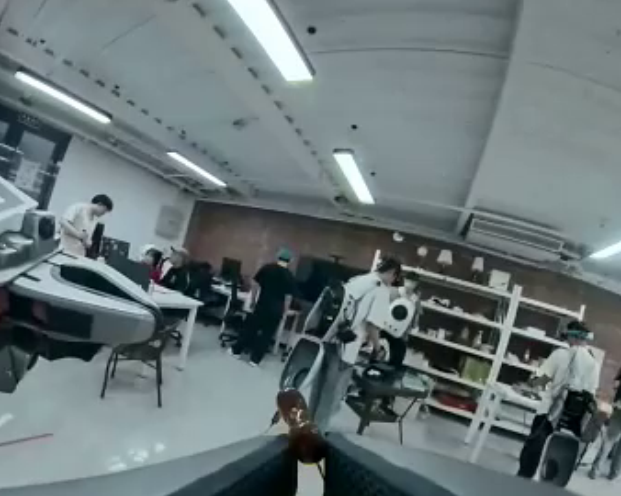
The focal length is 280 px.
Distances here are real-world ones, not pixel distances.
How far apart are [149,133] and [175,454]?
12.935 feet

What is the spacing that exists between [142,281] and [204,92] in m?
2.04

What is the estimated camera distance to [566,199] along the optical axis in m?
2.40

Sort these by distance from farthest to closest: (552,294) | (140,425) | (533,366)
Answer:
(552,294)
(533,366)
(140,425)

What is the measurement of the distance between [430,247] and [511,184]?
1721mm

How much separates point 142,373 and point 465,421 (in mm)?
4161

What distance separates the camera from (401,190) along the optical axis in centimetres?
388.1

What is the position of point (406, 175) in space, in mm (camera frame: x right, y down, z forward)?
(1203, -937, 3412)

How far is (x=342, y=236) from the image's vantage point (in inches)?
181.97

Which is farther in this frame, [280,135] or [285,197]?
[285,197]

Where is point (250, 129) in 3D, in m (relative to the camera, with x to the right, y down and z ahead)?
(-0.726, -1.468, 3.340)

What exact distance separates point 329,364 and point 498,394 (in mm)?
1779

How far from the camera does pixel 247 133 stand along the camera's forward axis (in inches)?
135.83

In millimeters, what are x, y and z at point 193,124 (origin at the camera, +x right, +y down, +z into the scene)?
(-1523, -1672, 3474)

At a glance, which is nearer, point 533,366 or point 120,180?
point 533,366

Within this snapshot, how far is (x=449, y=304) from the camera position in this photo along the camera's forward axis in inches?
140.19

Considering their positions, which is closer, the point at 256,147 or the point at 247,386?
the point at 247,386

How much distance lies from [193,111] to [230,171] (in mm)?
1769

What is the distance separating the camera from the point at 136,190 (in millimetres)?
4891

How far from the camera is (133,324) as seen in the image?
0.544 ft

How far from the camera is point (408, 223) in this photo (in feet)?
14.25

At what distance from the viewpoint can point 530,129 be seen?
1.84 meters

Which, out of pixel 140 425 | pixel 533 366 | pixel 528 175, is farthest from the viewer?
pixel 533 366
